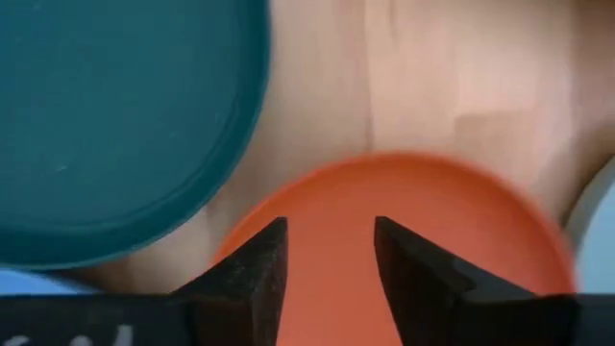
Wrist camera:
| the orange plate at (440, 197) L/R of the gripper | right |
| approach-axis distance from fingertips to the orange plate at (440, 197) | 2.4 in |
